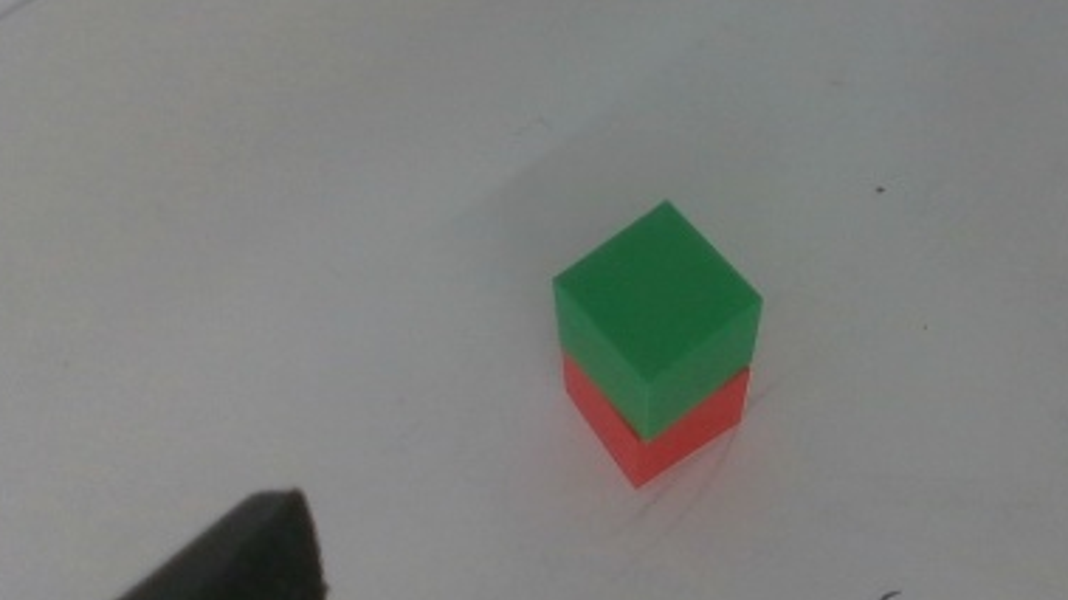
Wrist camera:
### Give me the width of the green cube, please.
6.4 cm

